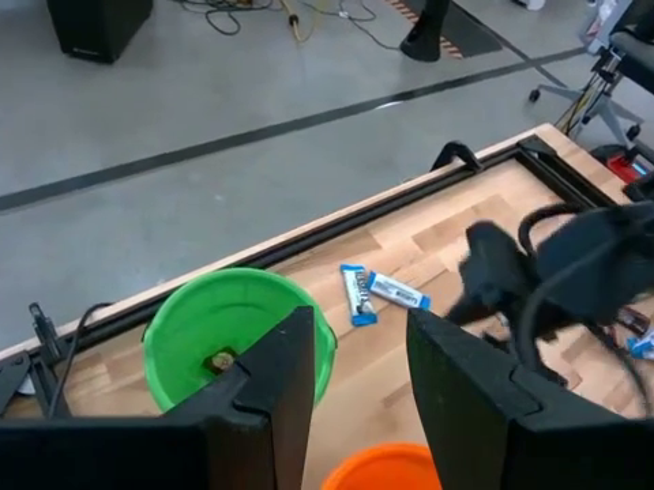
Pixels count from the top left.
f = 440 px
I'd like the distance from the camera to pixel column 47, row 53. 2.117 m.
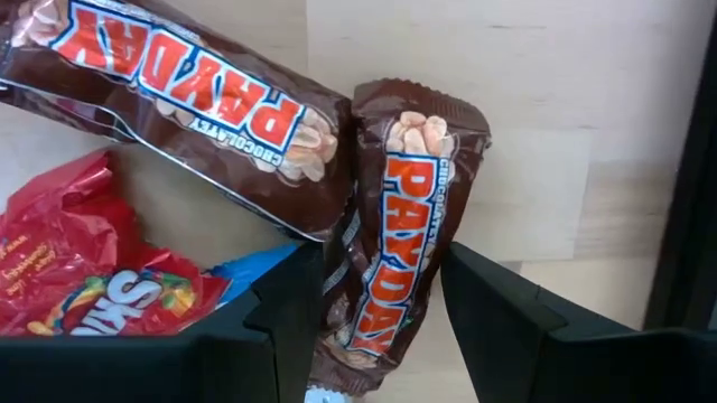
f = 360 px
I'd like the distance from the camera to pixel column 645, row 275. 0.126 m.
